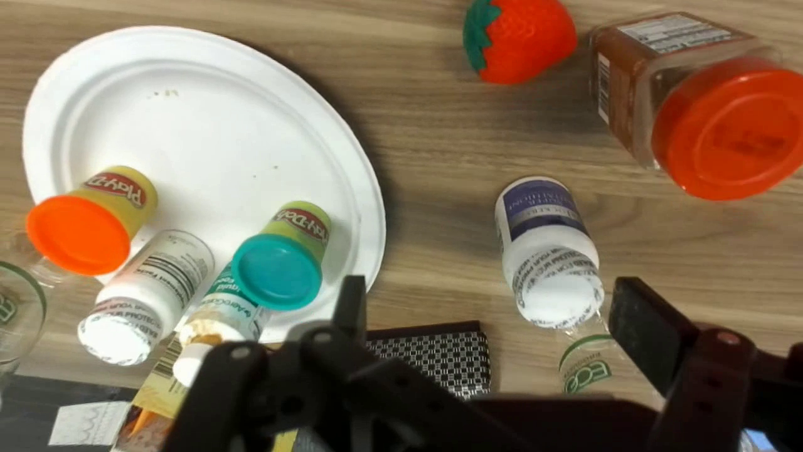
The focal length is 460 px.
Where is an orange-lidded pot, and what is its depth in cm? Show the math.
Pixel: (79, 235)
Opposite edges: (78, 187), (118, 267)
Size in the image = √((118 − 78)² + (267 − 187)²) = 89 px
Actual size ≈ 4.9 cm
Depth = focal length × actual size ÷ size in the image = 460 × 4.9 ÷ 89 = 25.3 cm
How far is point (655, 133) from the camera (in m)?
0.157
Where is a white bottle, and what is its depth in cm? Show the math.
Pixel: (160, 269)
Opposite edges: (99, 358), (194, 236)
Size in the image = √((194 − 99)² + (358 − 236)²) = 155 px
Actual size ≈ 9.1 cm
Depth = focal length × actual size ÷ size in the image = 460 × 9.1 ÷ 155 = 27.0 cm
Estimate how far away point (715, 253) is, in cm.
29.1
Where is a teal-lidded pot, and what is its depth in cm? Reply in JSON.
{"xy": [276, 269], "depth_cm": 25.9}
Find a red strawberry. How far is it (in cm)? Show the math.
Pixel: (530, 41)
Opposite edges: (463, 42), (576, 42)
Size in the image = 576 − 463 = 113 px
Actual size ≈ 5.0 cm
Depth = focal length × actual size ÷ size in the image = 460 × 5.0 ÷ 113 = 20.4 cm
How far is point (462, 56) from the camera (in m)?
0.238
